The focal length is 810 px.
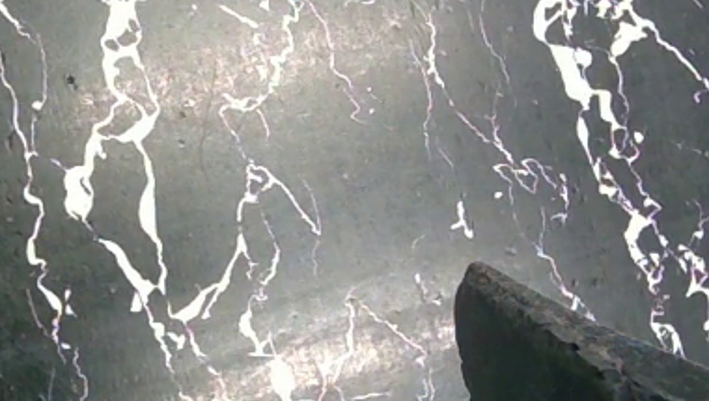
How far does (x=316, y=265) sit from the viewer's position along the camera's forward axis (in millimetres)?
334

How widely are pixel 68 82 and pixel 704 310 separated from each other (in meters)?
0.294

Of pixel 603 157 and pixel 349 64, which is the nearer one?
pixel 349 64

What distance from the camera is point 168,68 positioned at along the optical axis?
1.041 feet

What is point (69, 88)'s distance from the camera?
0.305 meters

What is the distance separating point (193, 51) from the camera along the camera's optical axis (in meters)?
0.321

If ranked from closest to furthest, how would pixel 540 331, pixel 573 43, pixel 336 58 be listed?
pixel 540 331, pixel 336 58, pixel 573 43

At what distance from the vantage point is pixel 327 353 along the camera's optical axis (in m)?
0.334

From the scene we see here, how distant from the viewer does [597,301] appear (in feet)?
1.218

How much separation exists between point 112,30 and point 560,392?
0.255m

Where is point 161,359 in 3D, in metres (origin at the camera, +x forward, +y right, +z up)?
(0.314, -0.077, -0.063)

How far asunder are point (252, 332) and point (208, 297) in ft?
0.076

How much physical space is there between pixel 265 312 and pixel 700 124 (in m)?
0.215

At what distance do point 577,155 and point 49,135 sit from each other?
8.87 inches

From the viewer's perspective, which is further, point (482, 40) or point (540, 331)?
point (482, 40)

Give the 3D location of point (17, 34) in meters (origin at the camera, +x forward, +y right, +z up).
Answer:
(0.300, -0.132, 0.066)

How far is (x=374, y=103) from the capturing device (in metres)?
0.343

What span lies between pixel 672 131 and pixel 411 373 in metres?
0.161

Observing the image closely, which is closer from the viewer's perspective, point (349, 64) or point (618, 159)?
point (349, 64)

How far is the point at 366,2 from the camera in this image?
0.343 m

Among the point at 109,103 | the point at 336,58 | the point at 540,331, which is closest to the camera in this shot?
the point at 540,331

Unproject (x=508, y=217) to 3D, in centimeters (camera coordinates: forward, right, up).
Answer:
(36.0, 6.4, -0.7)

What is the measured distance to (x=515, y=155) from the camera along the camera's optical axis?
362 mm
